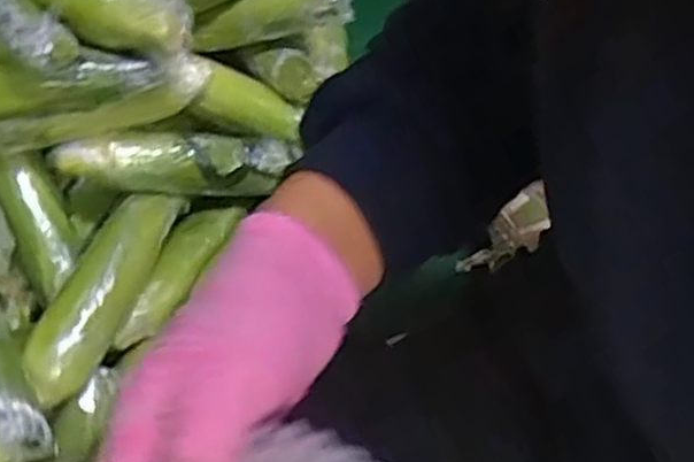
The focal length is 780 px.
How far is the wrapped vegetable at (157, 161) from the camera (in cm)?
70.6
